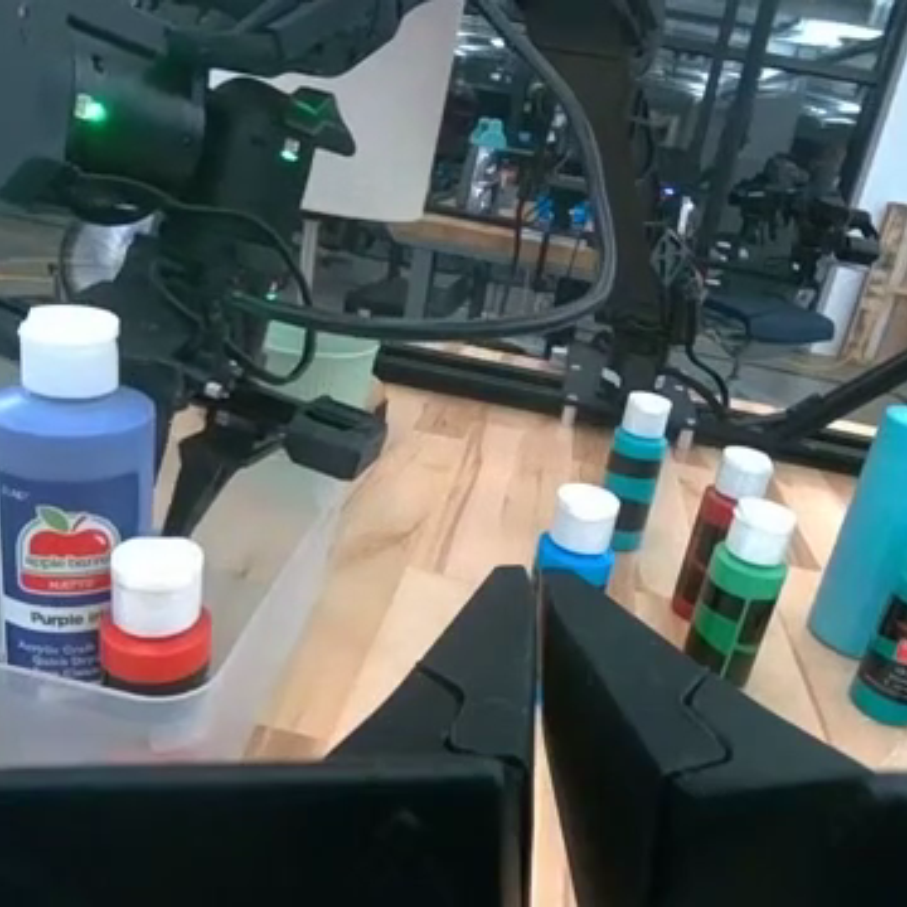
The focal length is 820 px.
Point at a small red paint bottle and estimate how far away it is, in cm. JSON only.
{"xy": [744, 464], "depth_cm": 43.1}
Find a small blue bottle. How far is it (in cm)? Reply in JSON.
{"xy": [638, 449], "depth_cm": 50.5}
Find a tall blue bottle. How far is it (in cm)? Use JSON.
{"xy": [66, 427], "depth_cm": 23.4}
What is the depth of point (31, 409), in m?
0.23
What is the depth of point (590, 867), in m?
0.08
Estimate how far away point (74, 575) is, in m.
0.24
